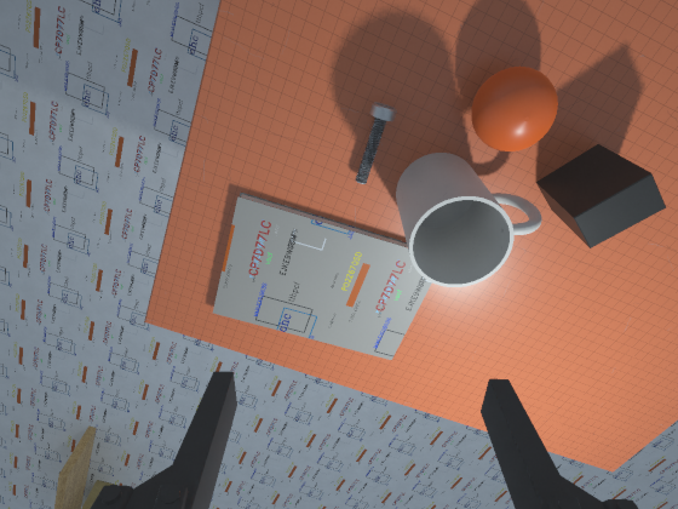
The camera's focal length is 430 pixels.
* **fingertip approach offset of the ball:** 9.4 inches
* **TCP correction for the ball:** 4.9 inches right / 2.3 inches up
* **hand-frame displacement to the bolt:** 0.9 inches right / 0.9 inches up / 11.4 inches forward
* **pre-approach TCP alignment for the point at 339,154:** 0.3 inches left / 0.2 inches up
